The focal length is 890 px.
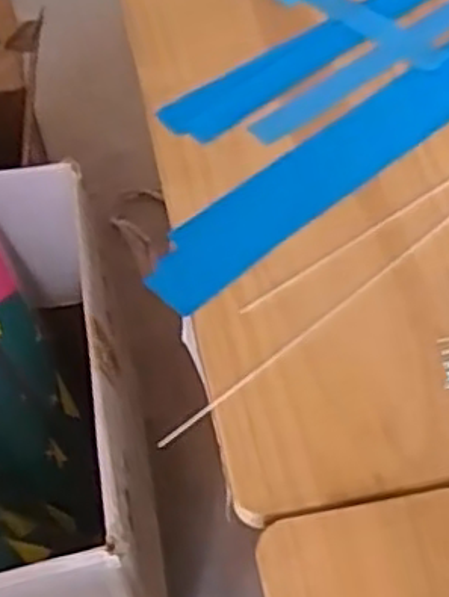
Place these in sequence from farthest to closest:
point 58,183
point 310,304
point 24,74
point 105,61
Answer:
point 105,61
point 24,74
point 58,183
point 310,304

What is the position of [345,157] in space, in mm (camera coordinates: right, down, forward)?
(80, -92, 599)

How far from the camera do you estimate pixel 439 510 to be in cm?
44.4

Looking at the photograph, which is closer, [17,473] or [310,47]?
[310,47]

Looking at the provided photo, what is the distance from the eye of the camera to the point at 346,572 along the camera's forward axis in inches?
17.01

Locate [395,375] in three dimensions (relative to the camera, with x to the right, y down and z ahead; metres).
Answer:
(0.096, 0.044, 0.496)

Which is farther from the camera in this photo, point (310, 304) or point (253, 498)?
point (310, 304)

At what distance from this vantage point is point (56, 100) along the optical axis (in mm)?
1554

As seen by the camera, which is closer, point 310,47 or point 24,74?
point 310,47

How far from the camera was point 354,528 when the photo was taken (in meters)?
0.443

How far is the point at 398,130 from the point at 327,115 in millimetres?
50

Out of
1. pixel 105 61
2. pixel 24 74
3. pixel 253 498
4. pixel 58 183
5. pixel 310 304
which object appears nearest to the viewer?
pixel 253 498

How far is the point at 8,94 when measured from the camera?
1.130 m

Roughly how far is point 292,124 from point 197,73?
0.084 metres

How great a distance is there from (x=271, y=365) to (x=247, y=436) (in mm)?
46

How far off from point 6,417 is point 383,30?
42.9 centimetres

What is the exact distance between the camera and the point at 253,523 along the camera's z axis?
18.06 inches

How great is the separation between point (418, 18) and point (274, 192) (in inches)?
7.96

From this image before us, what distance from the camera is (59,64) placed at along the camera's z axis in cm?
154.0

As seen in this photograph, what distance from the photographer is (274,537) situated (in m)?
0.446

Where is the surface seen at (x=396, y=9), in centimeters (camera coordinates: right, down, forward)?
(12.8, -21.2, 68.5)

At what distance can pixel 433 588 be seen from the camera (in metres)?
0.420
